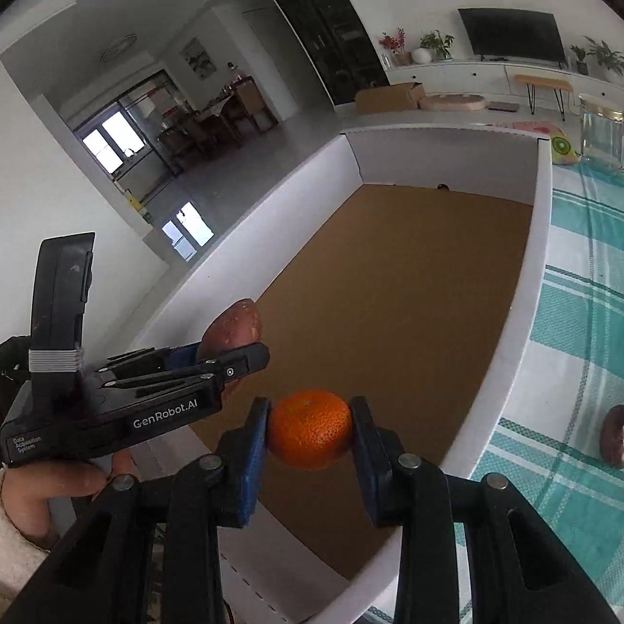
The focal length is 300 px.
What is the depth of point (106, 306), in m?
1.677
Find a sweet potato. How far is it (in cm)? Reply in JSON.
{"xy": [234, 327], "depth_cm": 19.3}
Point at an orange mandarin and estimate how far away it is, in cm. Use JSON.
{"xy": [309, 428], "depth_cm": 9.9}
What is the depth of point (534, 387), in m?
0.181
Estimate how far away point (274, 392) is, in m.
0.281
